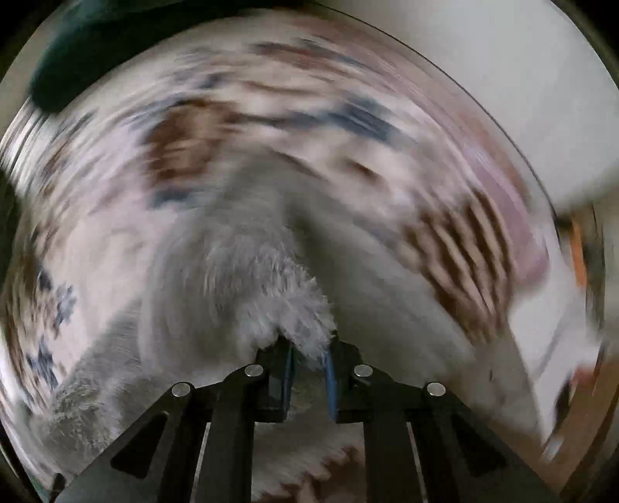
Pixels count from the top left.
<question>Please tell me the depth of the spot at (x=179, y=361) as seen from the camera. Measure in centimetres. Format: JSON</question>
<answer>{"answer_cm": 13.6}</answer>
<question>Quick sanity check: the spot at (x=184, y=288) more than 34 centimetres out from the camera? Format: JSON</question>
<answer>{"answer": false}</answer>
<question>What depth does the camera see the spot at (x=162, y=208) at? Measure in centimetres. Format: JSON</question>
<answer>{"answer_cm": 15.7}</answer>
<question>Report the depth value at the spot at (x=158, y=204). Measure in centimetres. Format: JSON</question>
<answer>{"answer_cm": 15.8}</answer>
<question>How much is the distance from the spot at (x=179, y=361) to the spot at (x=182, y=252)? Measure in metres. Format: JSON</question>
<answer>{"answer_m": 0.074}</answer>
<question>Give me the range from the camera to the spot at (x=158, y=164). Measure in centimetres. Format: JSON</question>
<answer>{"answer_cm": 16.5}</answer>
